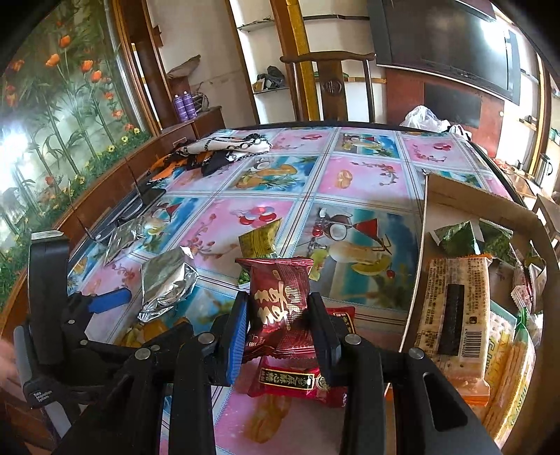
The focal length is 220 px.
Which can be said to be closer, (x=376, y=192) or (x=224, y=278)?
(x=224, y=278)

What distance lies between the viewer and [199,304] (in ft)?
0.631

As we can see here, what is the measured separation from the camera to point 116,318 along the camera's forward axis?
192 millimetres

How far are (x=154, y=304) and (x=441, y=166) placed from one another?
1.547 feet

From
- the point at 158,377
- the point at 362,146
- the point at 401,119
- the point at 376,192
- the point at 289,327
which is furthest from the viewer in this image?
the point at 401,119

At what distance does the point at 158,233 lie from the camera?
0.957 feet

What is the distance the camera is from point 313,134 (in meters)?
0.454

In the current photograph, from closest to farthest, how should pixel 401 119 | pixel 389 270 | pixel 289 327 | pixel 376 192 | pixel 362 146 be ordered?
pixel 289 327 → pixel 389 270 → pixel 376 192 → pixel 362 146 → pixel 401 119

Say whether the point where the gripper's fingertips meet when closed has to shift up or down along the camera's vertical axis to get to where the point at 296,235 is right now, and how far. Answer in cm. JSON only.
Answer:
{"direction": "up", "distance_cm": 4.3}

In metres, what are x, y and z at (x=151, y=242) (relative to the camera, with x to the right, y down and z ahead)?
(-0.184, 0.000, 0.279)

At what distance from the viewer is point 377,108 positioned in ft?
3.859

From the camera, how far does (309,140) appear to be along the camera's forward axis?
0.431 metres

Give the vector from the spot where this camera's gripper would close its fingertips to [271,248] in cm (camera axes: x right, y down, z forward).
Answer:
(-0.5, -3.0, 6.1)

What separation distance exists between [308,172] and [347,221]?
5.13 inches

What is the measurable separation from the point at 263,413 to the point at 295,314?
0.288 feet

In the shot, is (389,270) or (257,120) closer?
(389,270)

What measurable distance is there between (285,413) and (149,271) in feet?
0.625

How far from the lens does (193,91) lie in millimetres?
1391

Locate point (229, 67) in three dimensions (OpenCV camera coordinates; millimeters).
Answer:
(-362, -1335, 1209)

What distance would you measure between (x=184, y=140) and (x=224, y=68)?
2.228ft

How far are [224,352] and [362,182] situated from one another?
0.936 ft

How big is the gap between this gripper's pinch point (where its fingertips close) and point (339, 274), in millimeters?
81

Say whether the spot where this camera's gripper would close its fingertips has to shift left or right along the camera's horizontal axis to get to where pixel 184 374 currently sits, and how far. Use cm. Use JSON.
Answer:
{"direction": "left", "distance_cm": 3.0}

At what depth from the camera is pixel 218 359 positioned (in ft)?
0.221

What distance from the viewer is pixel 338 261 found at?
0.198 metres

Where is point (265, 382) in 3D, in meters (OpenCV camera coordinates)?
(-0.007, 0.091, 0.117)

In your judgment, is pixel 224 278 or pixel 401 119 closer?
pixel 224 278
